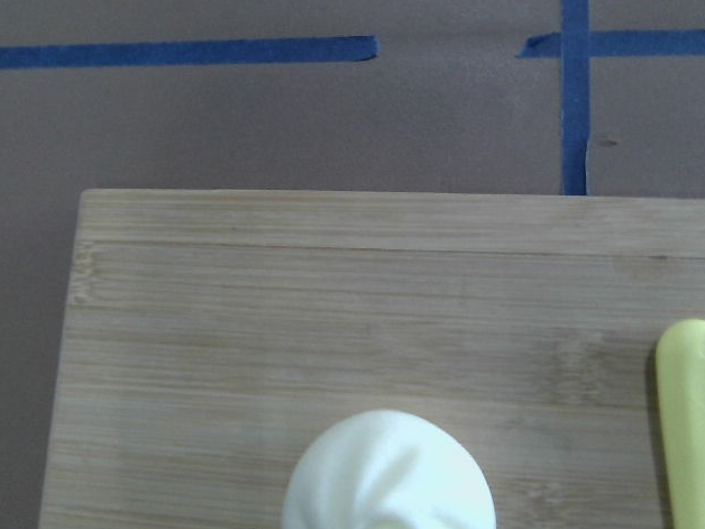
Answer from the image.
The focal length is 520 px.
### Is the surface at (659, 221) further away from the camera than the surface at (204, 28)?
no

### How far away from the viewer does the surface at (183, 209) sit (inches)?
7.1 inches

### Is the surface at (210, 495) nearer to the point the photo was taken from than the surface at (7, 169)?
yes

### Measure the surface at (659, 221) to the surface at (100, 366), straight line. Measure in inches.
7.4 inches

